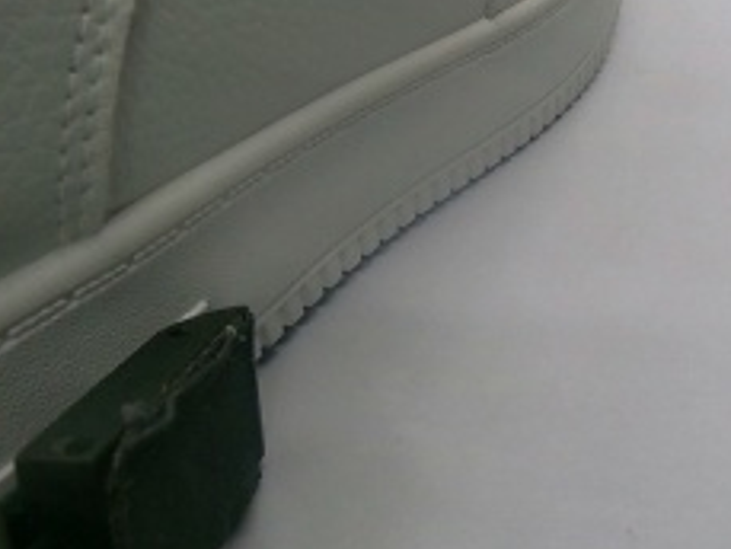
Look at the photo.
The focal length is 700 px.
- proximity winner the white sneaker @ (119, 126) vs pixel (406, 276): the white sneaker @ (119, 126)
